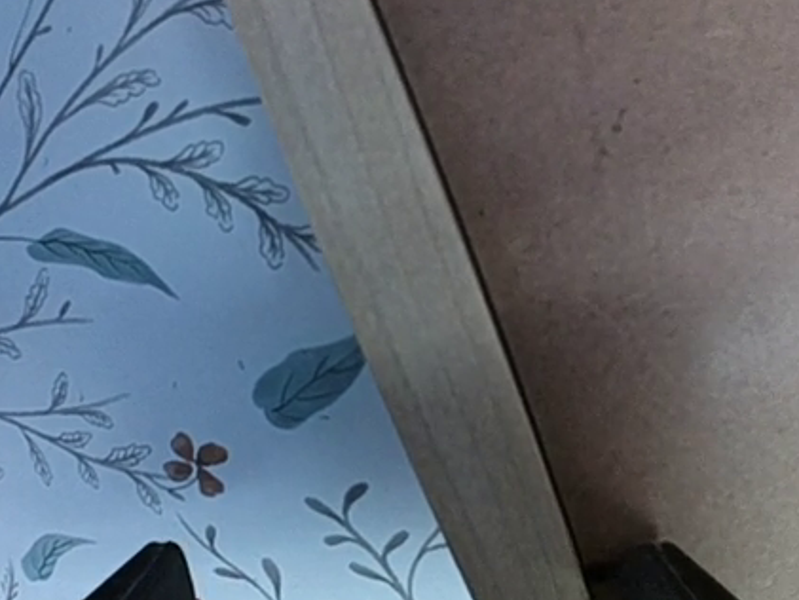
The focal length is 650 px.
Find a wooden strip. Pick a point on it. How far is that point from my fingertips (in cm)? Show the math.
Where the fingertips would meet: at (410, 582), depth: about 9.4 cm
Wooden strip: at (310, 31), depth: about 8.0 cm
Forward = object depth - fingertip depth = 8.0 - 9.4 = -1.4 cm
Right of the fingertips: about -1.3 cm
Down from the fingertips: about -8.1 cm
Distance = sqrt(forward^2 + right^2 + down^2) = sqrt((-1.4)^2 + (-1.3)^2 + (-8.1)^2) = 8.3 cm
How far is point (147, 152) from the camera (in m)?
0.112
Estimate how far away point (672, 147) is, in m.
0.083
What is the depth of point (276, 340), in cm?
11.5
